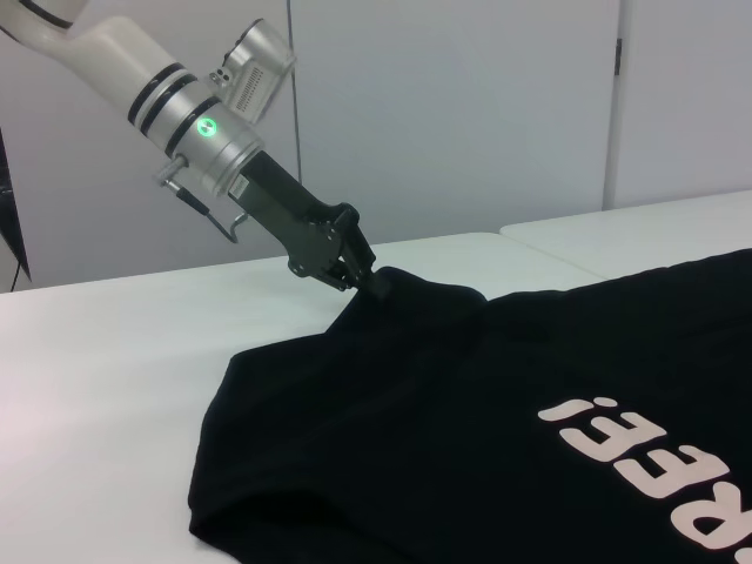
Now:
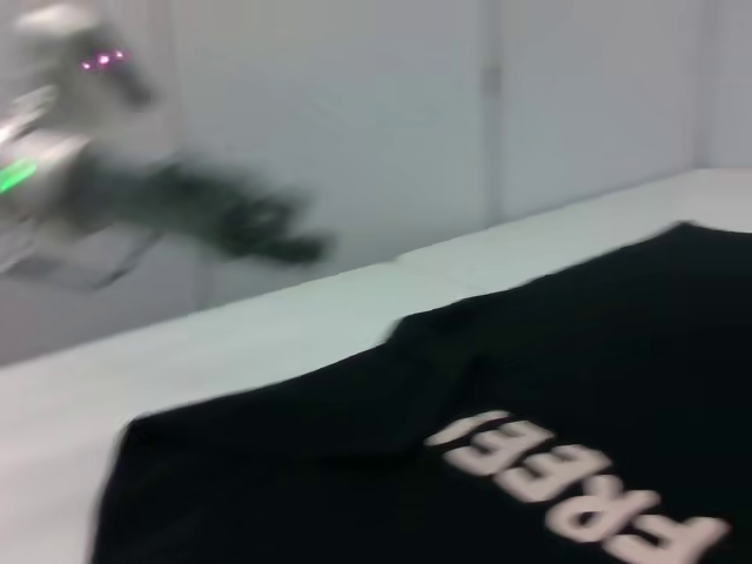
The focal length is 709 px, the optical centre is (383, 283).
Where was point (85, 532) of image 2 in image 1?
[188, 446]
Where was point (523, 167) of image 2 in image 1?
[647, 153]
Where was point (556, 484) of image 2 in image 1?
[675, 484]
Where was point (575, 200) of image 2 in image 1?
[695, 195]
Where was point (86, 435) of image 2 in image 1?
[191, 354]
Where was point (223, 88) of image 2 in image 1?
[356, 32]
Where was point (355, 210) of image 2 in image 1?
[465, 174]
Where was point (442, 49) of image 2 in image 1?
[584, 18]
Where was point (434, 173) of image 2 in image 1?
[552, 146]
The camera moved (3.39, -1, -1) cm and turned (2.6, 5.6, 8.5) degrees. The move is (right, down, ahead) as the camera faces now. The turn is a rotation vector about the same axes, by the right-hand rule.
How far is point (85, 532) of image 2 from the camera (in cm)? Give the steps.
Match in image 1: (188, 446)
Lens distortion: small
With the camera's turn undone = (188, 446) rotated by (-2.6, -5.6, -8.5) degrees = (139, 519)
Disparity in x = 139 - 85 = 54 px
Pixels from centre = 139 - 383 = -244 px
Depth = (focal length * move right - pixels from centre * move ahead) / disparity = (709 * 3.39 - (-244) * (-1)) / 54 = (2403.51 - 244) / 54 = 2159.51 / 54 = 40.0 cm
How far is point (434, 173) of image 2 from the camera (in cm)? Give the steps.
Match in image 1: (552, 146)
Lens distortion: small
With the camera's turn undone = (552, 146) rotated by (-2.6, -5.6, -8.5) degrees = (460, 163)
Disparity in x = 460 - 434 = 26 px
Pixels from centre = 460 - 383 = 77 px
Depth = (focal length * move right - pixels from centre * move ahead) / disparity = (709 * 3.39 - 77 * (-1)) / 26 = (2403.51 - (-77)) / 26 = 2480.51 / 26 = 95.4 cm
